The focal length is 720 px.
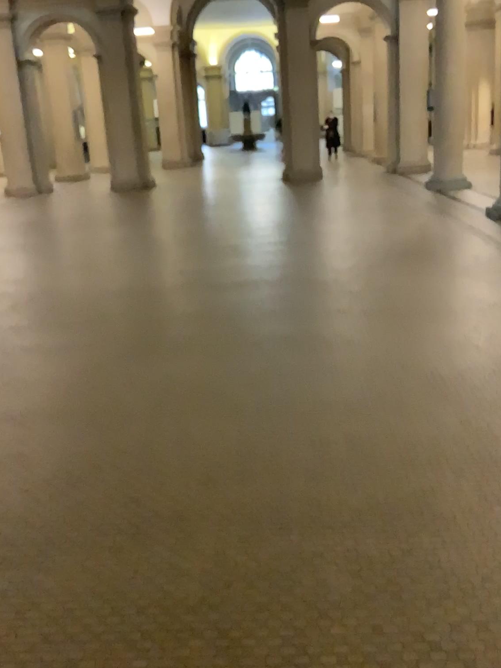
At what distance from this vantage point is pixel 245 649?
84.3 inches

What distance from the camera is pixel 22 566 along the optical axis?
263cm

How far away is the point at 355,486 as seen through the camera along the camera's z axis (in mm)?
3038

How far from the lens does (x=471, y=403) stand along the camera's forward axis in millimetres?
3783

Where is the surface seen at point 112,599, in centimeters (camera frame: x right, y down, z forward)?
(-46, 88, 241)

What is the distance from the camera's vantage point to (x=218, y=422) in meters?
3.74

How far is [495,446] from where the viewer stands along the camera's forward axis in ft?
10.8

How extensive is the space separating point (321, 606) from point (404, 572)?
1.09ft

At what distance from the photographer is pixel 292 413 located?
12.5 ft

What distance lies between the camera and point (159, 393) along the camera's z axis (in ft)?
13.7

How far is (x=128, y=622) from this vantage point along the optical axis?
2.29m

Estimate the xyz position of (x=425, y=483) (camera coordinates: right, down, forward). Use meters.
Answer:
(0.73, 0.63, 3.02)

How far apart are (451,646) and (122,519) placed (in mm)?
1362

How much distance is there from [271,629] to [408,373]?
2311 mm

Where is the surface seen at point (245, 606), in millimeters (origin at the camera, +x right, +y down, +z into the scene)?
(-16, 873, 2325)
